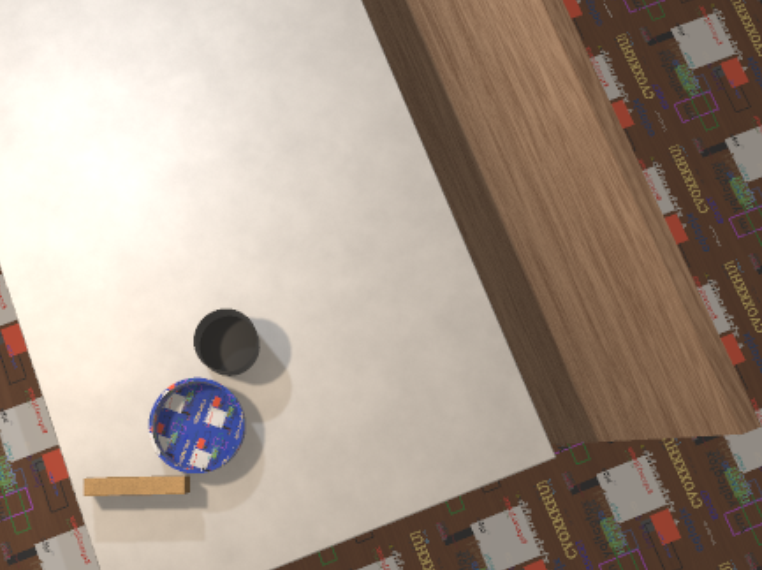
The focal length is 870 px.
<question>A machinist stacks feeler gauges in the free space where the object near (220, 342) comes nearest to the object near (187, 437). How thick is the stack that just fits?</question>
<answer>12 mm</answer>
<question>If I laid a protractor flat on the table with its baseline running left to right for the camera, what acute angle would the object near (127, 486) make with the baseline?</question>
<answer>2°</answer>
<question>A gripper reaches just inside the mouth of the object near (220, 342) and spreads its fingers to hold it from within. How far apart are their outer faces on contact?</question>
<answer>79 mm</answer>
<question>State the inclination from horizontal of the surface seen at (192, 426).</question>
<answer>0°</answer>
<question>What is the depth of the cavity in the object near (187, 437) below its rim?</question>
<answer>37 mm</answer>
